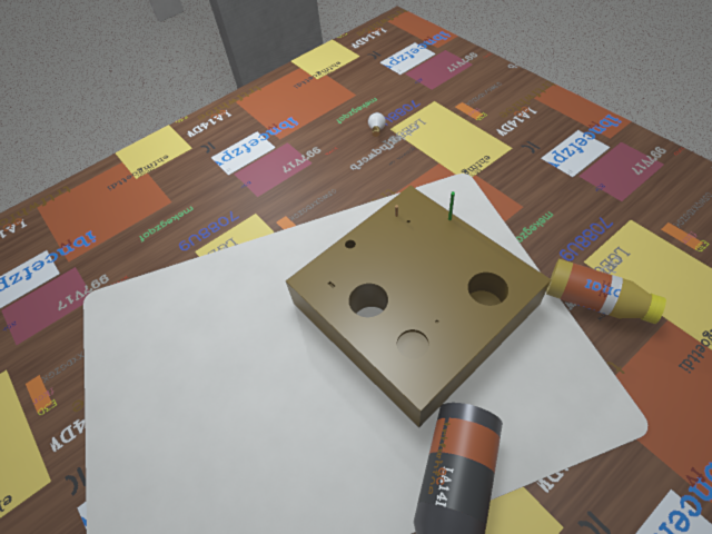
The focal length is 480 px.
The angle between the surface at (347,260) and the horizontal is 0°.
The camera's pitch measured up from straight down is 35°.
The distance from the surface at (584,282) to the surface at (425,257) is 17.1 cm.
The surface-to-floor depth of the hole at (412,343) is 0.6 cm.
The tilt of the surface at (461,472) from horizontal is 0°.
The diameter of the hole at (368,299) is 4.3 cm.
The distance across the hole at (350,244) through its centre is 1.3 cm.
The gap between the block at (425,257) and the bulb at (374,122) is 15.4 cm.
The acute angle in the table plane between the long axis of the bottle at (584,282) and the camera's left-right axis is 26°.
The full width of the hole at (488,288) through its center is 4.2 cm.
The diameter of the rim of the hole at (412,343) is 3.2 cm.
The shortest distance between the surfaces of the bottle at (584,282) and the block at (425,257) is 0.5 cm.
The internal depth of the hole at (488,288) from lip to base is 3.8 cm.
